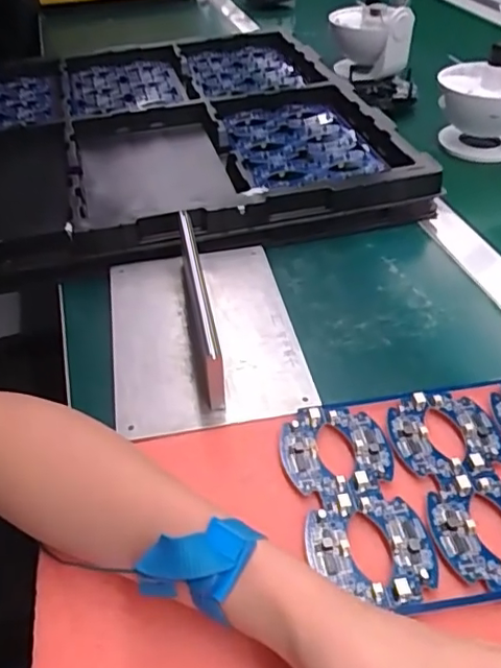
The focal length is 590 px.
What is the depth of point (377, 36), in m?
0.84
